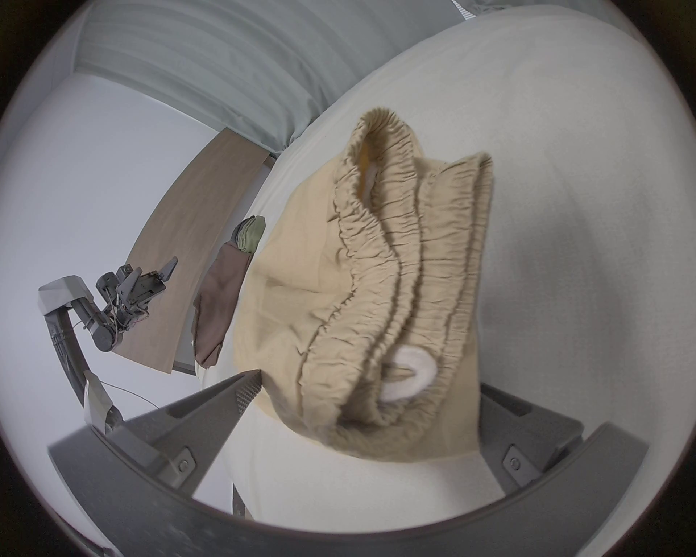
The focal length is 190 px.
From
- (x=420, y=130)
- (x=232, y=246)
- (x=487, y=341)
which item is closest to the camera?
(x=487, y=341)

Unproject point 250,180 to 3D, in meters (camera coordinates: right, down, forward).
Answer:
(-0.625, -0.639, 1.047)

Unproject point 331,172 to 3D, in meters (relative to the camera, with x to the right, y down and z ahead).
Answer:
(-0.016, -0.102, 0.165)

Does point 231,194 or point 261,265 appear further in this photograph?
point 231,194

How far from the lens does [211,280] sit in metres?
0.47

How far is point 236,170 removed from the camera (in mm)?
991

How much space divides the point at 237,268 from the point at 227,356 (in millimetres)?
218

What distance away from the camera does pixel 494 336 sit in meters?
0.07

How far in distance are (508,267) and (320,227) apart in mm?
137

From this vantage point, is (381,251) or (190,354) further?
(190,354)

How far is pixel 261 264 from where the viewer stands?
209 mm

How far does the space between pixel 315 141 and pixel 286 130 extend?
2.678 ft

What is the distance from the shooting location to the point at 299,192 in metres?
0.21

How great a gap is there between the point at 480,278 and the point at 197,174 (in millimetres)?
1344

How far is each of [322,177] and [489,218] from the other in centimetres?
15.2

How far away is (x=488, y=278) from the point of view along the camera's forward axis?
7.4 cm

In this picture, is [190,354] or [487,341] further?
[190,354]

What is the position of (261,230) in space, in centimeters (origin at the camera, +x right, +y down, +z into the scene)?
(-22.5, -12.8, 45.9)

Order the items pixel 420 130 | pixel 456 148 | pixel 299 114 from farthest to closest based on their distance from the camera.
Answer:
pixel 299 114 → pixel 420 130 → pixel 456 148

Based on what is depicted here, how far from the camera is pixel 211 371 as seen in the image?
39.2 cm

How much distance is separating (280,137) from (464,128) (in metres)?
1.38

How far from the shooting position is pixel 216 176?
903mm

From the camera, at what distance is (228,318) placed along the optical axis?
397mm
